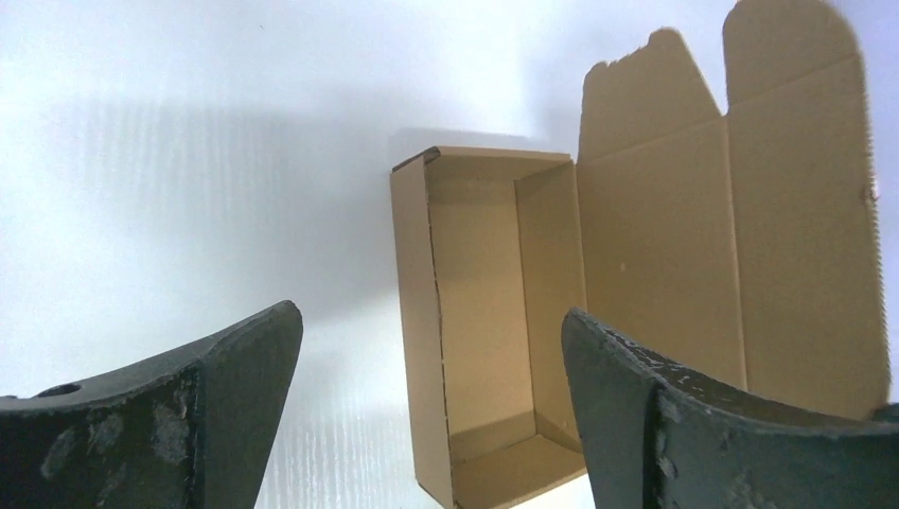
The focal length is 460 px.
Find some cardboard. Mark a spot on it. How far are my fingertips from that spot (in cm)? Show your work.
Where the fingertips would meet: pixel (429, 311), depth ≈ 14.9 cm
Cardboard: pixel (701, 235), depth ≈ 19.4 cm
Ahead = object depth − fingertip depth = 19.4 − 14.9 = 4.5 cm
Right of the fingertips ≈ 11.4 cm
Down from the fingertips ≈ -2.7 cm
Straight-line distance = √(ahead² + right² + down²) = √(4.5² + 11.4² + (-2.7)²) = 12.5 cm
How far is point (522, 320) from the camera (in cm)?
30.1
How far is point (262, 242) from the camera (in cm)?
22.0
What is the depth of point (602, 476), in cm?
10.8
